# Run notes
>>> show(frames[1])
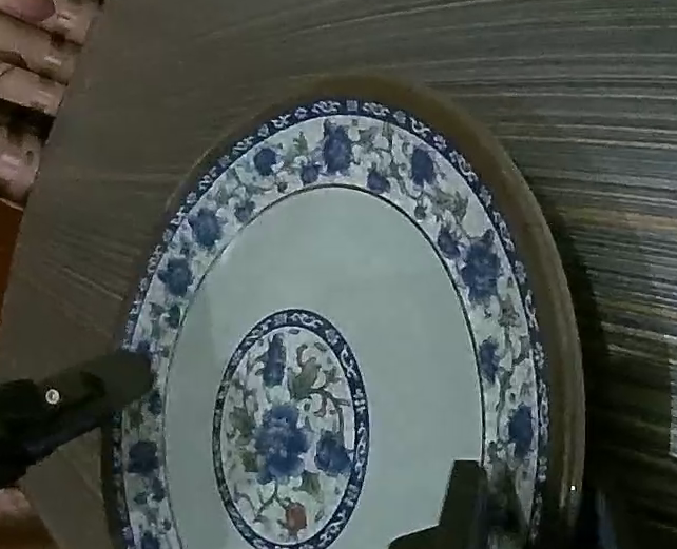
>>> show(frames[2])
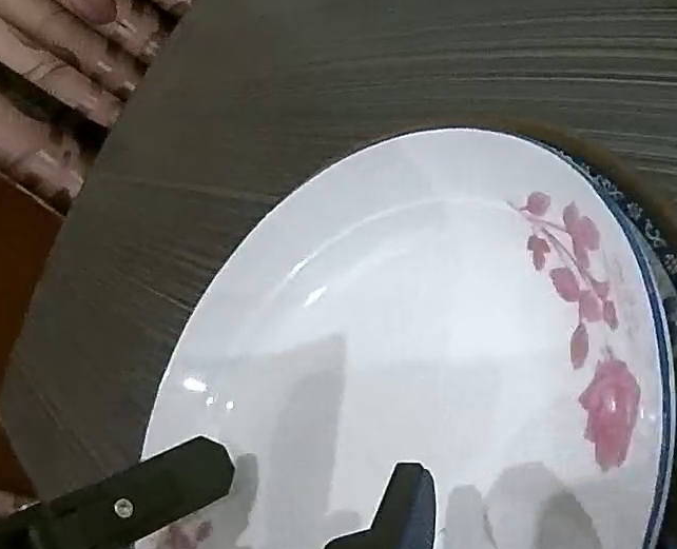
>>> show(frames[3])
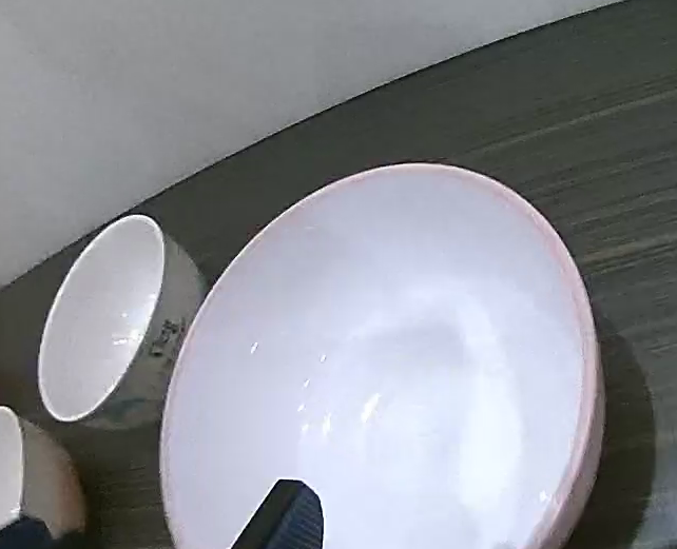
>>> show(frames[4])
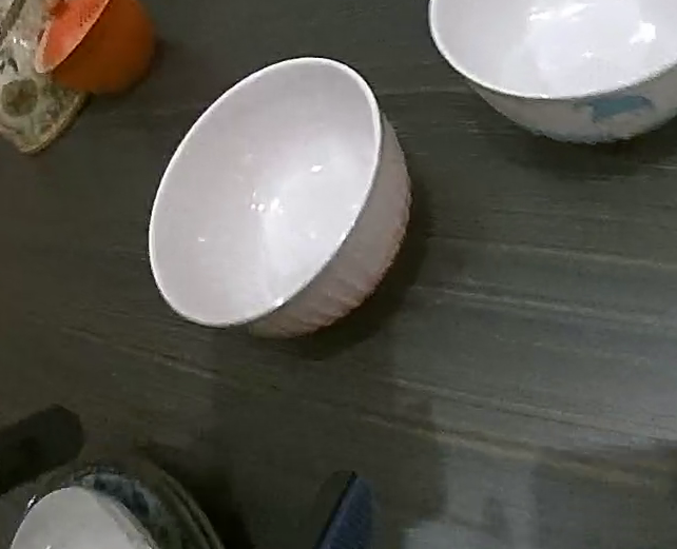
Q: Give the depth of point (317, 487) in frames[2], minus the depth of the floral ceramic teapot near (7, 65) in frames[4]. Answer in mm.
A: -278mm
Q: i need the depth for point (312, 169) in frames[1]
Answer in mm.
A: 189mm
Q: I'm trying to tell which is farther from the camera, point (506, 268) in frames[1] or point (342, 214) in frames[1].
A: point (342, 214) in frames[1]
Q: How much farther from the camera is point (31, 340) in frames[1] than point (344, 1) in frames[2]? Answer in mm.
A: 75mm
